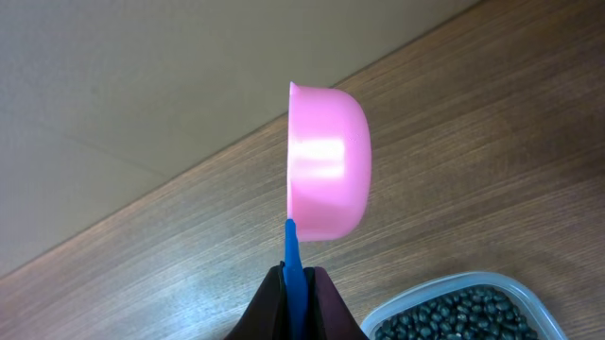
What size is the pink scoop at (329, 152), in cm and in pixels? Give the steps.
True size ≈ 6.0 cm
Edge pixels: (329, 89), (329, 239)
Size in pixels = 239 - 89 = 150 px
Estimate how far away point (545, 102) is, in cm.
34.3
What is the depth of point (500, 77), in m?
0.37
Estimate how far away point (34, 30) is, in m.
0.25
